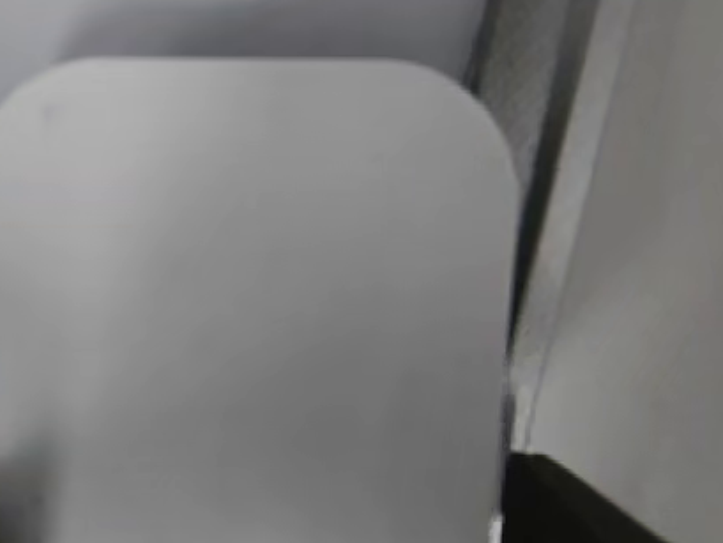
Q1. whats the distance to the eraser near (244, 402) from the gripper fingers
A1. 28 mm

